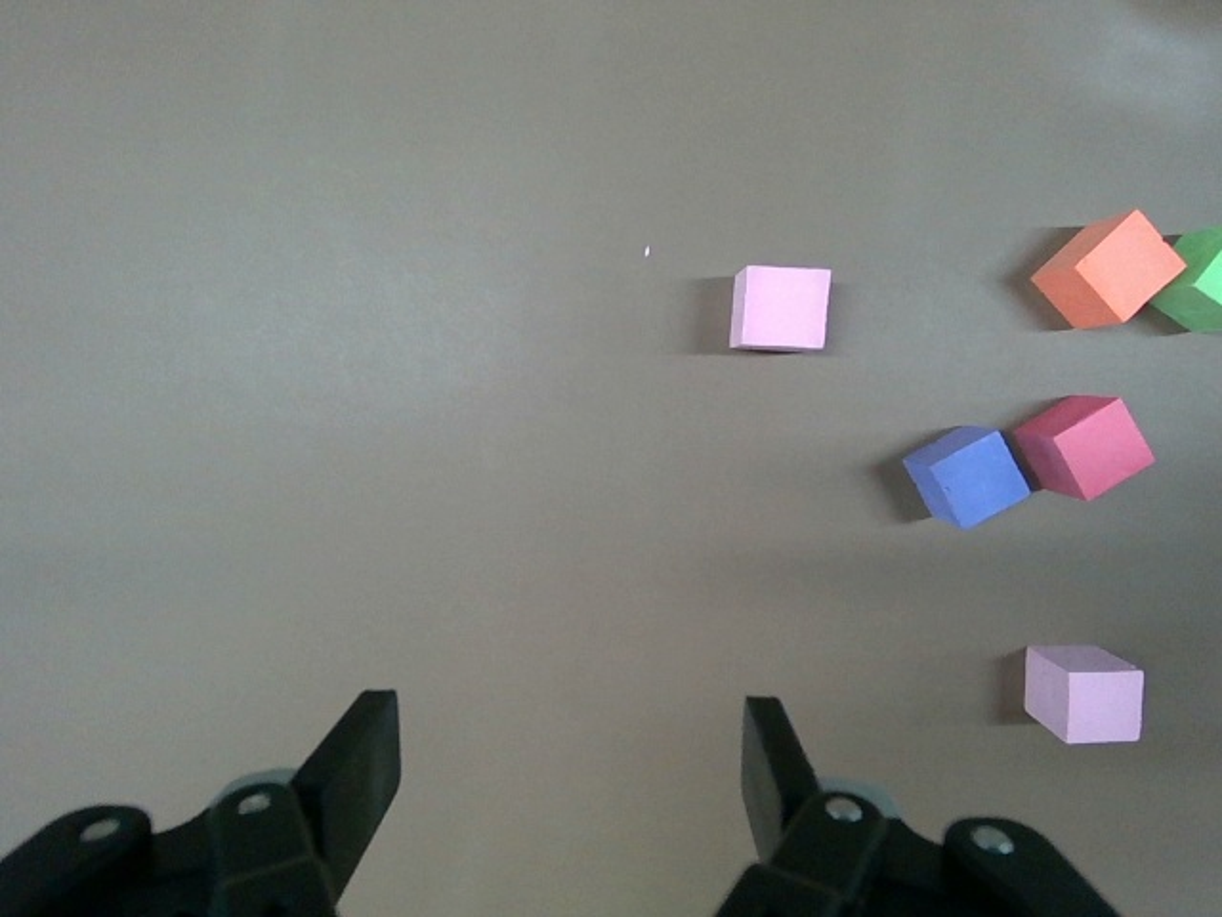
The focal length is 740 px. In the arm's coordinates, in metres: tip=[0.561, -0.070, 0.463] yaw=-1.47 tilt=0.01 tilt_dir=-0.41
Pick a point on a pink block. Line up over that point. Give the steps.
Pink block: at (778, 300)
Spot straight below the gripper: (602, 498)
Offset right in the picture ≈ 0.136 m
Offset up in the picture ≈ 0.153 m
Picture right, in the arm's axes = (cos(yaw), sin(yaw)) = (cos(-1.47), sin(-1.47)) = (0.101, -0.995)
Picture up, in the arm's axes = (-sin(yaw), cos(yaw)) = (0.995, 0.101)
Move = offset right × picture right + offset up × picture up = 0.136 × (0.101, -0.995) + 0.153 × (0.995, 0.101) = (0.166, -0.120) m
Target = tip + move = (0.561, -0.070) + (0.166, -0.120) = (0.727, -0.190) m
Length of the move = √(0.166² + (-0.120)²) = 0.205 m
Already lined up (within 0.02 m)? 0.205 ≥ 0.02, so no
